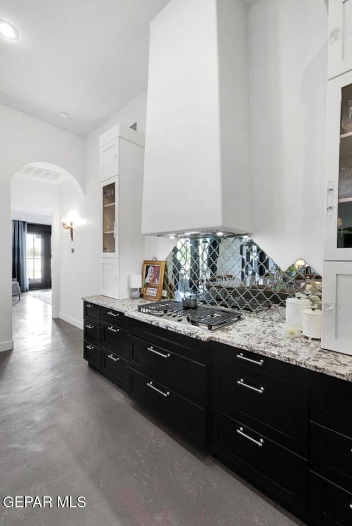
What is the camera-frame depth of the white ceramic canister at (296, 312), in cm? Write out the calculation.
Edge pixels: (300, 294), (300, 332)
Actual span across the view ≈ 26.1 cm
Span in the image = 332 − 294 = 38 px
Focal length ≈ 240 px
Distance from the camera = focal length × actual span ÷ span in the image = 240 × 26.1 ÷ 38 = 164.8 cm
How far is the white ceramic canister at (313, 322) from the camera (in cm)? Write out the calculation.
Edge pixels: (311, 308), (310, 339)
Actual span across the view ≈ 19.1 cm
Span in the image = √((311 − 310)² + (339 − 308)²) = 31 px
Distance from the camera = focal length × actual span ÷ span in the image = 240 × 19.1 ÷ 31 = 147.9 cm
